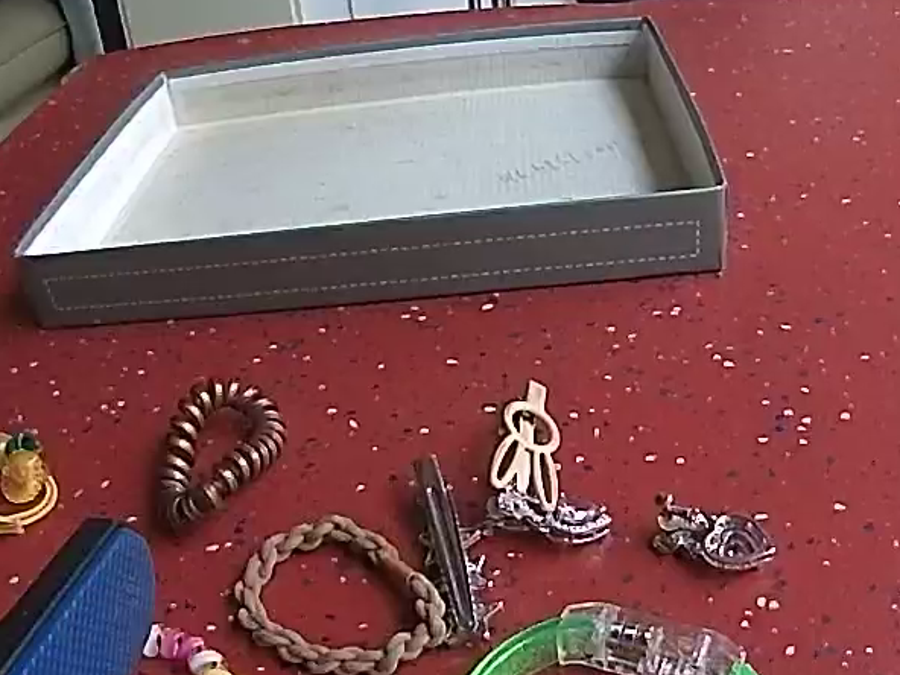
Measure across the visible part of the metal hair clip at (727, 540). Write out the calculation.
Physical span ≈ 3.3 cm
Opposite edges: (657, 525), (775, 551)
Span in the image = √((775 - 657)² + (551 - 525)²) = 121 px
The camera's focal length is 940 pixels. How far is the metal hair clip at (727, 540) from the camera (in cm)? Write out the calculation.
Depth = focal length × physical span / span in the image = 940 × 3.3 / 121 = 25.6 cm
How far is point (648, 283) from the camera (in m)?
0.359
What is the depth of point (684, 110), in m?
0.417
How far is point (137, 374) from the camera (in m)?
0.335
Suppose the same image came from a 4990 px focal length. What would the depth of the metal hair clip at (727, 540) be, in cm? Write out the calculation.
Depth = focal length × physical span / span in the image = 4990 × 3.3 / 121 = 136.1 cm
